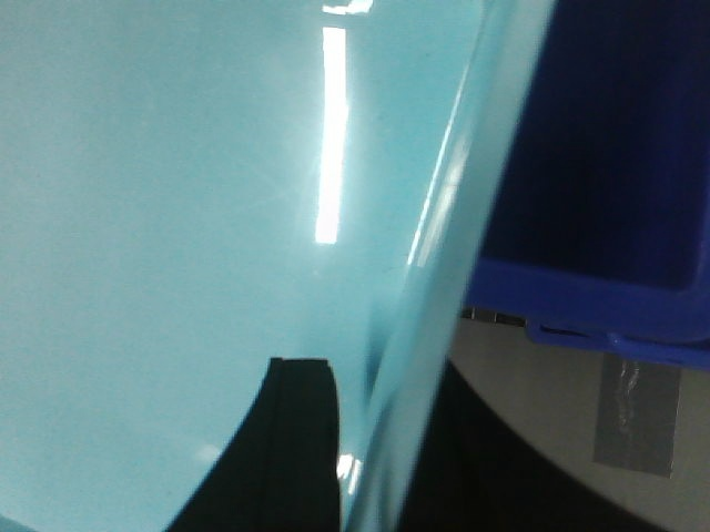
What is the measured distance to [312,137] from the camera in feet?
0.538

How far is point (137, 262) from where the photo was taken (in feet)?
0.570

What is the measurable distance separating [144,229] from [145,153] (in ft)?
0.080

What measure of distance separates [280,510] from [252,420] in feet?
0.065

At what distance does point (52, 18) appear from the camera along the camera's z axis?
18.5 cm

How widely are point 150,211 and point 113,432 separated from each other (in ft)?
0.227

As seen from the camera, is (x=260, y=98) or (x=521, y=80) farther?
(x=260, y=98)

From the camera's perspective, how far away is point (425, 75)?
168mm

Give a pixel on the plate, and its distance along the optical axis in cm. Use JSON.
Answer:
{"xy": [168, 222], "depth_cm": 17.2}

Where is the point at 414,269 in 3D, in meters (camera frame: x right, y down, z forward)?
(0.017, 0.006, 0.155)

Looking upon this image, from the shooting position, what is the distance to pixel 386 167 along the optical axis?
164 mm

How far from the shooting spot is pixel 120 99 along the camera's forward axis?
0.177 meters

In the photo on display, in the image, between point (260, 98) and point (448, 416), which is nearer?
point (448, 416)

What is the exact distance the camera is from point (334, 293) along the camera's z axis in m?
0.158

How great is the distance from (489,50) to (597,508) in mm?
127

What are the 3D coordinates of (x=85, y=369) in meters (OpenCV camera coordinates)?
(-0.085, 0.039, 0.176)

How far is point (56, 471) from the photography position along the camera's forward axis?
0.175 m
